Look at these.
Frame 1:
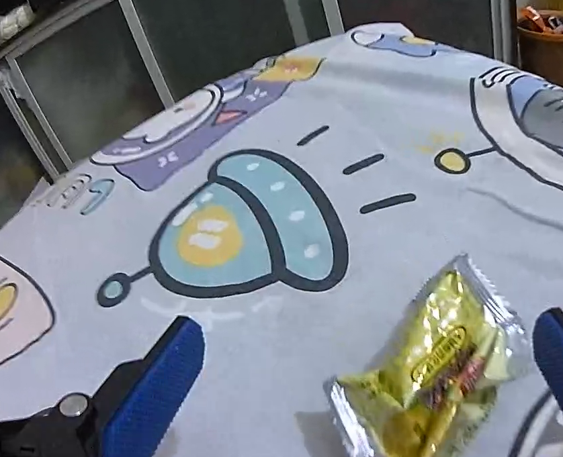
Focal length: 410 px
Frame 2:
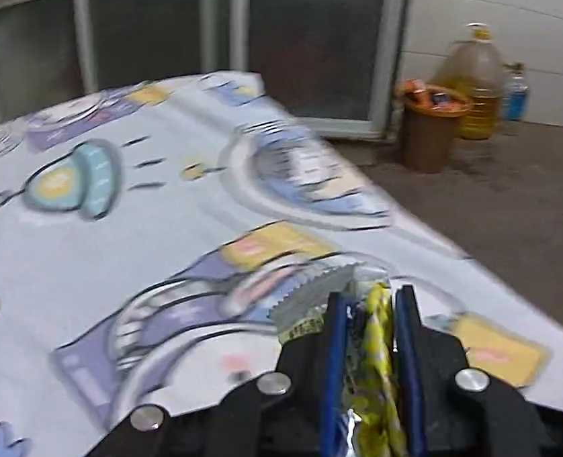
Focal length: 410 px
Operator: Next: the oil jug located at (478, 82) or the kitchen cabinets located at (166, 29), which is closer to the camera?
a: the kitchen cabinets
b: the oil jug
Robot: a
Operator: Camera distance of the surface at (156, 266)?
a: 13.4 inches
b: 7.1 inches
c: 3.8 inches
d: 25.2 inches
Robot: a
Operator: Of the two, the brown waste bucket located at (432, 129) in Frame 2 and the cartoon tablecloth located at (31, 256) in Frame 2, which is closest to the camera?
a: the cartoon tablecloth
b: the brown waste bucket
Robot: a
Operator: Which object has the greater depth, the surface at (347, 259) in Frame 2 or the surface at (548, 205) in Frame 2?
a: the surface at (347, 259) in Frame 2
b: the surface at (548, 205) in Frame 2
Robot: b
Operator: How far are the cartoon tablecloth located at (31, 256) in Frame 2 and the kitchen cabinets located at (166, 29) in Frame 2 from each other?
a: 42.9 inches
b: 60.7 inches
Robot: a
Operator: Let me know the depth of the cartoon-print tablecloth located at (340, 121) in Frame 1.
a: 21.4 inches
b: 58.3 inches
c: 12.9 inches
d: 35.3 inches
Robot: c
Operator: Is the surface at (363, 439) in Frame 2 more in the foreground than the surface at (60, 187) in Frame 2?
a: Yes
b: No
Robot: a
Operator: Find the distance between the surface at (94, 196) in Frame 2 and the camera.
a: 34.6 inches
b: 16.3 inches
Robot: b
